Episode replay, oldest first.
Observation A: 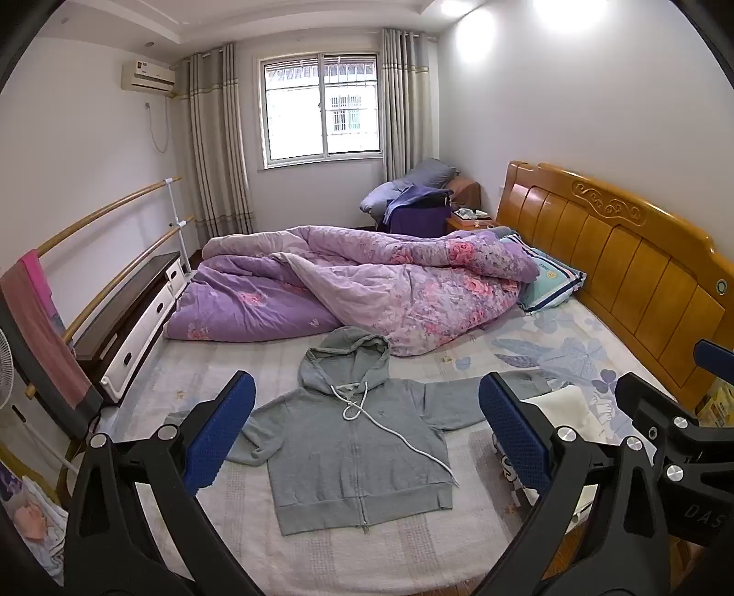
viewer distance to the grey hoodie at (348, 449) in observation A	2ft.
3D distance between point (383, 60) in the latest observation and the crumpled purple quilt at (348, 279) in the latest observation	9ft.
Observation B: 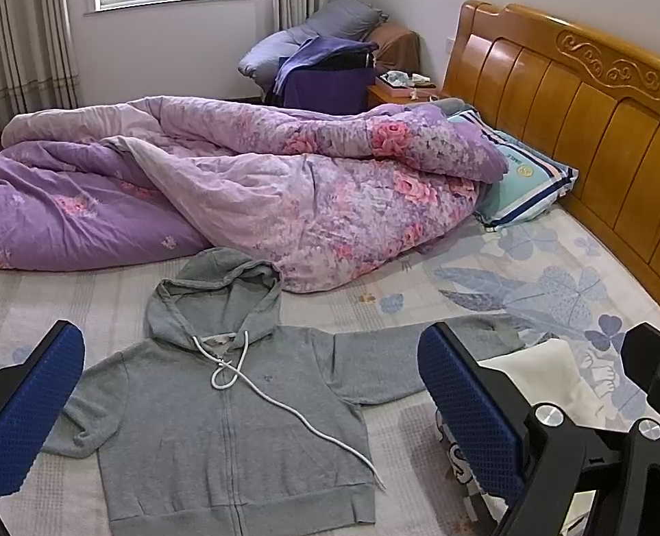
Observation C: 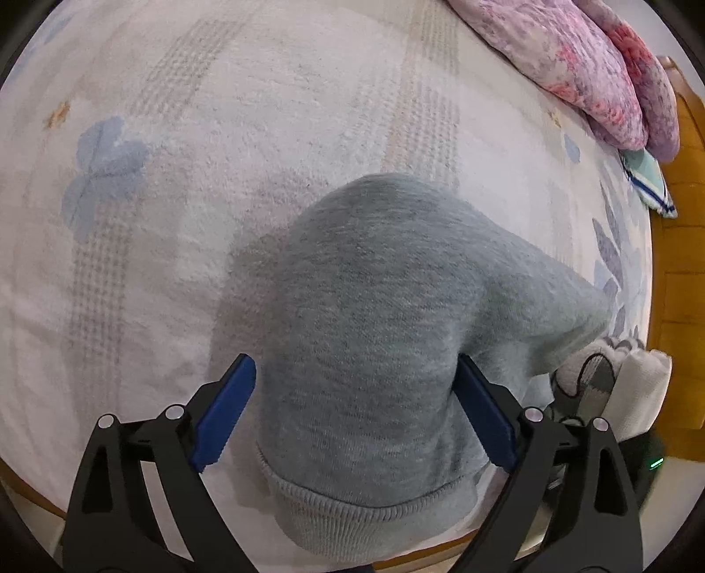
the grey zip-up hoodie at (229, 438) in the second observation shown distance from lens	2ft.
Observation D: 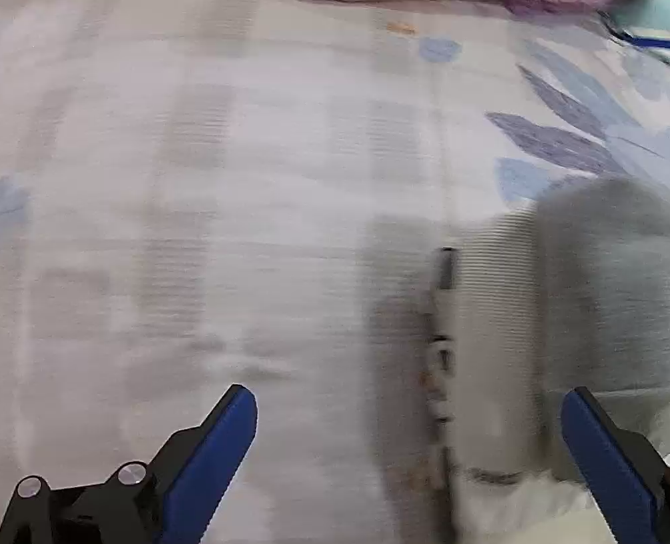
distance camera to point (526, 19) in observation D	2ft.
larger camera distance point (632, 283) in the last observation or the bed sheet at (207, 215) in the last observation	The bed sheet at (207, 215) in the last observation.
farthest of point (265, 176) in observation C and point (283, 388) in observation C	Point (265, 176) in observation C.
